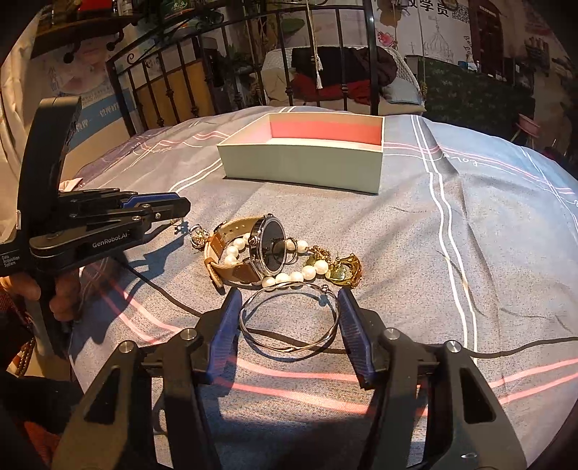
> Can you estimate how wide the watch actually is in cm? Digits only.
5.9
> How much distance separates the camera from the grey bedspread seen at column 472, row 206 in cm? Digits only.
17.5
